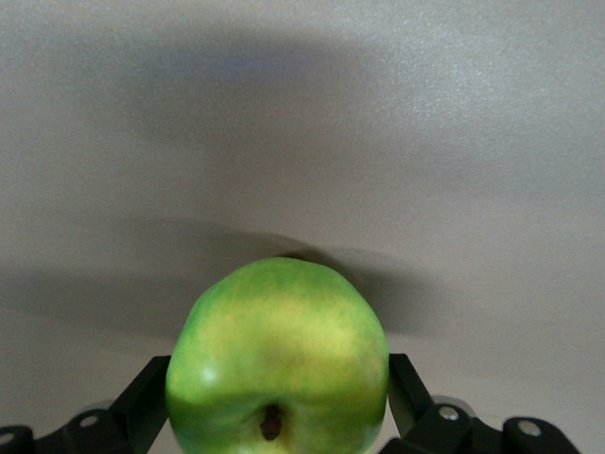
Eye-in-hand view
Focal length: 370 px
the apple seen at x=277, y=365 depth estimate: 11 cm
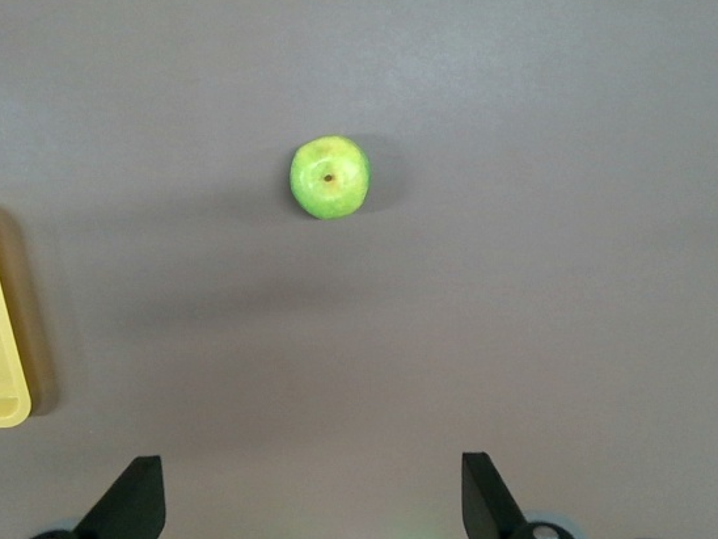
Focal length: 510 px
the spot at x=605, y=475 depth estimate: 66 cm
